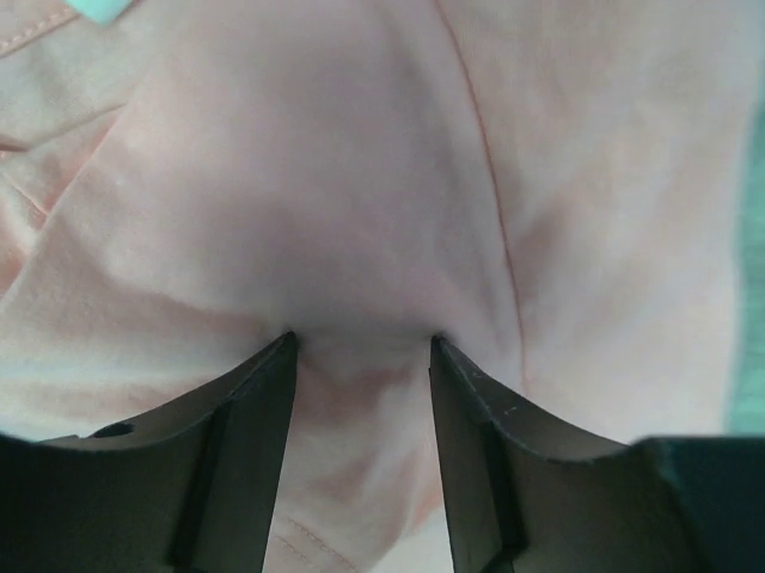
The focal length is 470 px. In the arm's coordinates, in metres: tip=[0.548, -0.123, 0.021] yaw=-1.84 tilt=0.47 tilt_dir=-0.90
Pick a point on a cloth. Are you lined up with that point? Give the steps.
Cloth: at (362, 176)
Where the gripper would land: (362, 345)
Error right in the picture ~ 0.003 m
Error up in the picture ~ 0.053 m
Picture right, in the arm's axes = (cos(yaw), sin(yaw)) = (cos(-1.84), sin(-1.84)) = (-0.266, -0.964)
Picture up, in the arm's axes = (-sin(yaw), cos(yaw)) = (0.964, -0.266)
Move = error right * picture right + error up * picture up = 0.003 * (-0.266, -0.964) + 0.053 * (0.964, -0.266) = (0.050, -0.017) m
New position = tip + move = (0.548, -0.123) + (0.050, -0.017) = (0.598, -0.140) m
Distance to move = sqrt(0.050**2 + (-0.017)**2) = 0.053 m
Lined up (within 0.02 m)? 0.053 >= 0.02, so no
